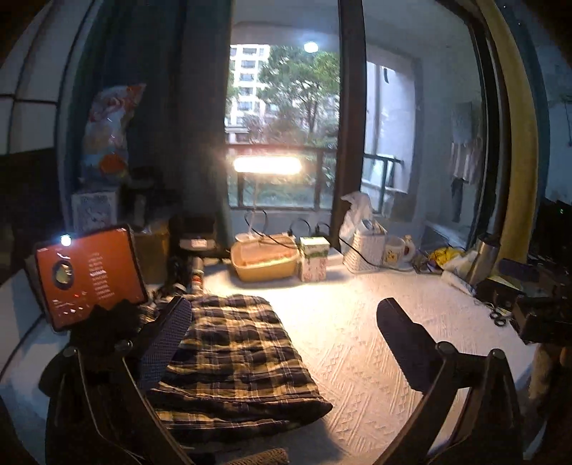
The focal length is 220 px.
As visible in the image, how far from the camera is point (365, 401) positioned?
0.776ft

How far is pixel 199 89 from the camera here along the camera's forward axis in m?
0.398

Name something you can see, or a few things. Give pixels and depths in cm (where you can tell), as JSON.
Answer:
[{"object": "white textured tablecloth", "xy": [357, 339], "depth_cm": 36.3}, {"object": "propped-up tablet", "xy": [89, 275]}, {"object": "desk lamp", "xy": [266, 165], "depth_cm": 44.8}, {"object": "plaid pants", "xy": [232, 357], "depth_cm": 26.2}]

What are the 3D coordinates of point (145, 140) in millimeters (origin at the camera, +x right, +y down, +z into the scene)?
(-375, -258, 464)

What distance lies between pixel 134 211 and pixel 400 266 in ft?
2.484

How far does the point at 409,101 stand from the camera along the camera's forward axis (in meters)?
1.773

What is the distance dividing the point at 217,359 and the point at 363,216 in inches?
21.38

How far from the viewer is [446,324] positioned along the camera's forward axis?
366 mm

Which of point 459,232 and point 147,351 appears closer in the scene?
point 147,351

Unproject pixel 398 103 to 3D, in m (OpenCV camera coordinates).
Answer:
(1.326, -1.560, 1.977)

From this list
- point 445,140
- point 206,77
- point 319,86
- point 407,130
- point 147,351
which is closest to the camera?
point 147,351

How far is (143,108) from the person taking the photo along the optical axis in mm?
441

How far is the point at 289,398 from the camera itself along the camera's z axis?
210mm

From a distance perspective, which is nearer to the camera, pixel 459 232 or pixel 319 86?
pixel 319 86

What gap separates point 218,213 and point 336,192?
374mm

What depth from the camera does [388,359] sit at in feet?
1.012

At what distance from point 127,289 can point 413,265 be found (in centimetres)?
77.5

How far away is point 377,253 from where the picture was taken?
58.4cm
